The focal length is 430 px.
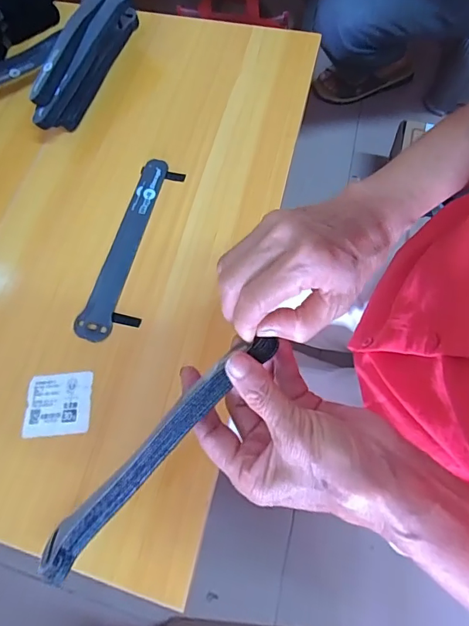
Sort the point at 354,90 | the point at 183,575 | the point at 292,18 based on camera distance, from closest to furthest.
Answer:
the point at 183,575, the point at 354,90, the point at 292,18

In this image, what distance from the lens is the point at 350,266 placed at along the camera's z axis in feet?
0.805

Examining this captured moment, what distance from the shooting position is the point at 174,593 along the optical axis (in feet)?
1.335

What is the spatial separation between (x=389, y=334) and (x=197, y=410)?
211mm

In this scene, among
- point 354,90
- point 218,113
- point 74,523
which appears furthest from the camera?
point 354,90

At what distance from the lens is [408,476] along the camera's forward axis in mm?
256

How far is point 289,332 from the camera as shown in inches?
10.21

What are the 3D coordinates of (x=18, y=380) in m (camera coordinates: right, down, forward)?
(-0.197, 0.048, 0.441)

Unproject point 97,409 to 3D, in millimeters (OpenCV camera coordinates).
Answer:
(-121, 72, 432)

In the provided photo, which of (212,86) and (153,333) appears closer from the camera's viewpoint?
(153,333)

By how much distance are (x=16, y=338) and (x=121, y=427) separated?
0.435 feet

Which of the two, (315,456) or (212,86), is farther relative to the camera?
(212,86)

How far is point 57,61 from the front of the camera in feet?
1.409

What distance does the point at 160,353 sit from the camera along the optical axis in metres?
0.435

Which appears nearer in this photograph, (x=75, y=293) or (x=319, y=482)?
(x=319, y=482)

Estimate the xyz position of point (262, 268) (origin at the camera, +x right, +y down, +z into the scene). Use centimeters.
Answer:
(1.6, -2.9, 24.3)

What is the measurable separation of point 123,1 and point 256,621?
0.959 metres

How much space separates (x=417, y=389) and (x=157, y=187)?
0.324m

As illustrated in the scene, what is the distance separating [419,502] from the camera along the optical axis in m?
0.254

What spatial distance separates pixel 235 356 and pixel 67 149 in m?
0.369

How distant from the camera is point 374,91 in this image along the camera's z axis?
97.2cm

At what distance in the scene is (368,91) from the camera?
97.0cm

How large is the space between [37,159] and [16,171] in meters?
0.027
